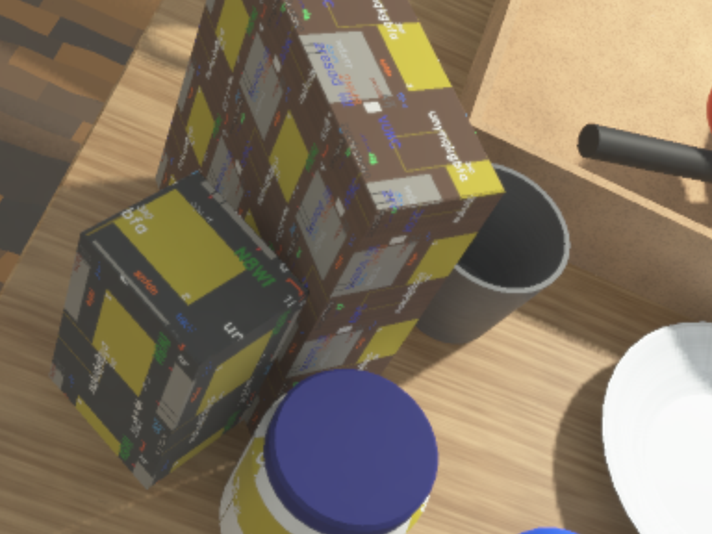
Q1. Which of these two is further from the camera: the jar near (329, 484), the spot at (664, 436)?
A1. It would be the spot at (664, 436).

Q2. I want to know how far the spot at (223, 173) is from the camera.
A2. Maybe 0.597 metres.

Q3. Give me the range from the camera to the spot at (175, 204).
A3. Roughly 0.529 metres.

